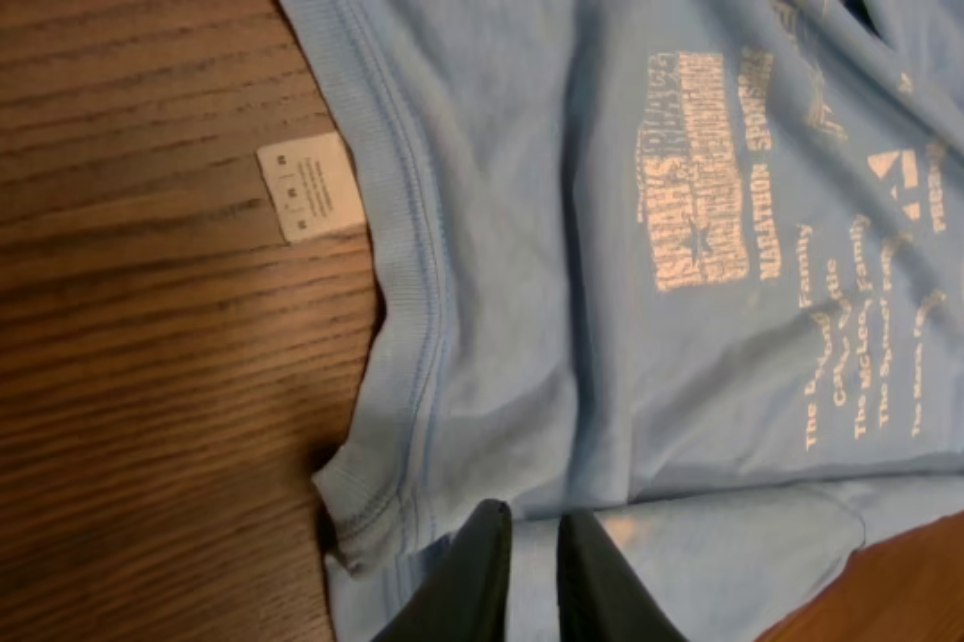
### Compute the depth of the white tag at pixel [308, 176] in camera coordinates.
Approx. 158 mm.

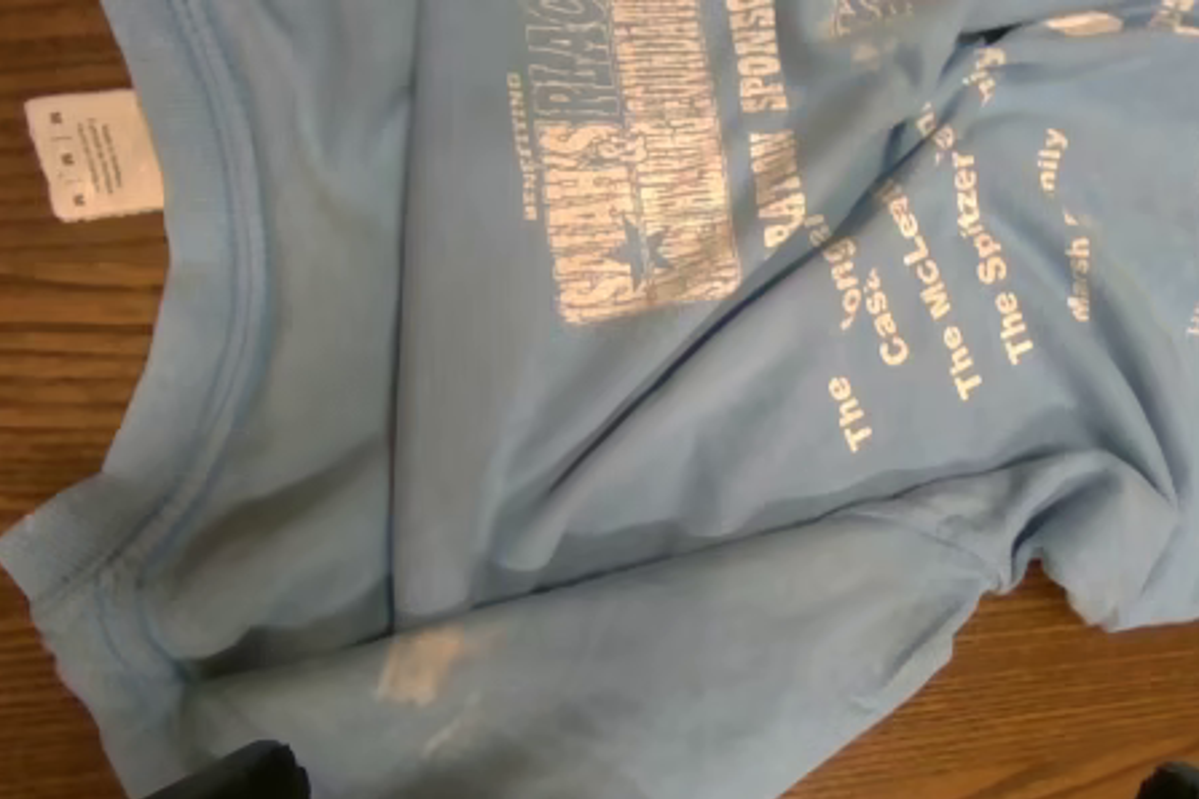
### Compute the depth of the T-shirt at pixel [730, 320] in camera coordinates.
Approx. 241 mm.

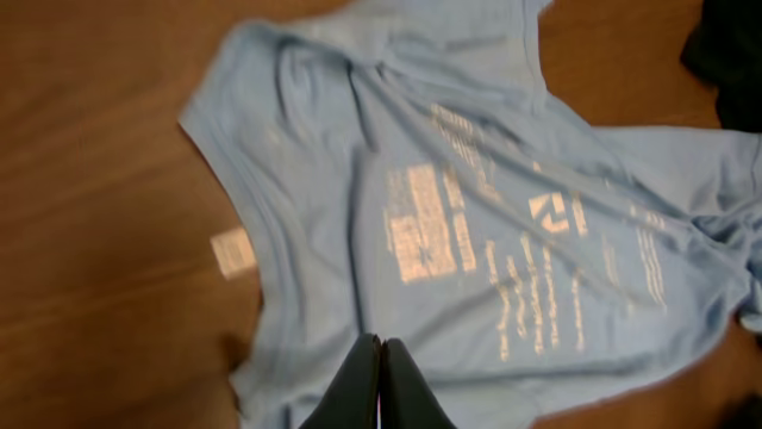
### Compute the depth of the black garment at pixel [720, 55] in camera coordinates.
Approx. 456 mm.

